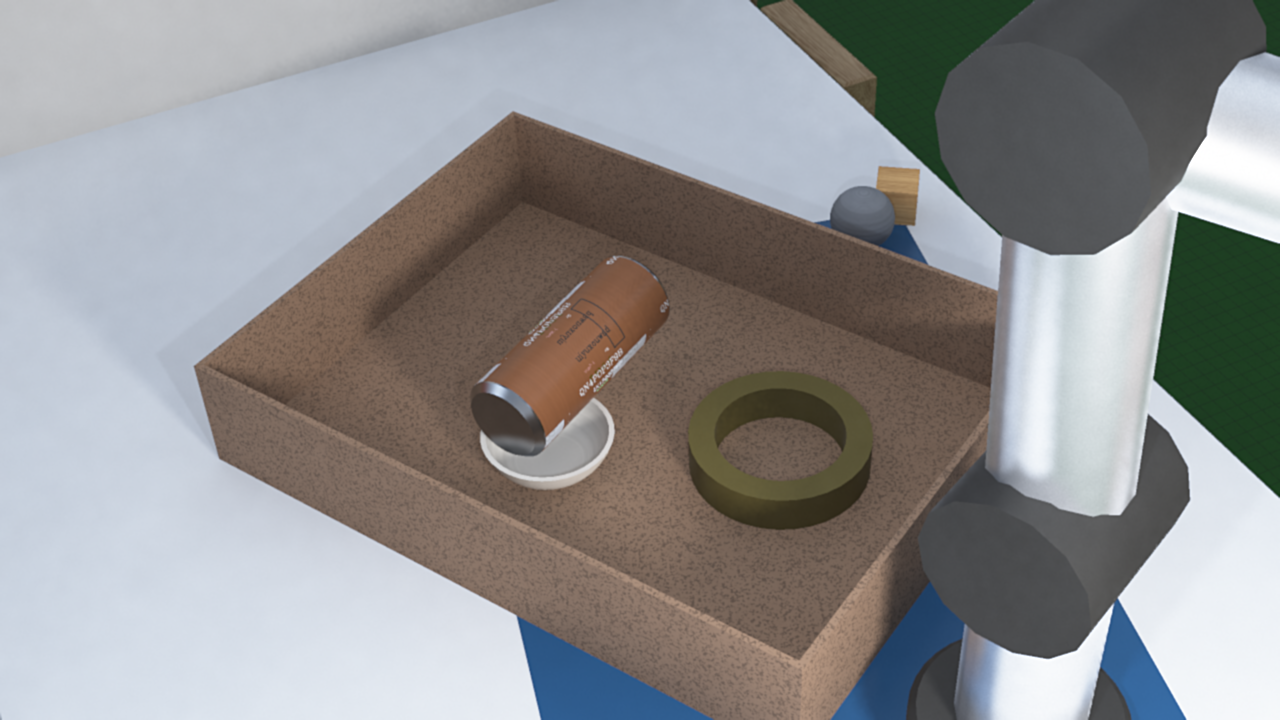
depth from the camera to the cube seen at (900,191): 1184 millimetres.
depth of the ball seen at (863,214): 1154 millimetres.
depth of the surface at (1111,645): 932 millimetres.
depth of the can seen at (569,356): 1001 millimetres.
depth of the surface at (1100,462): 702 millimetres.
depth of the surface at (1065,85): 581 millimetres.
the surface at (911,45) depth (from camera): 2947 millimetres.
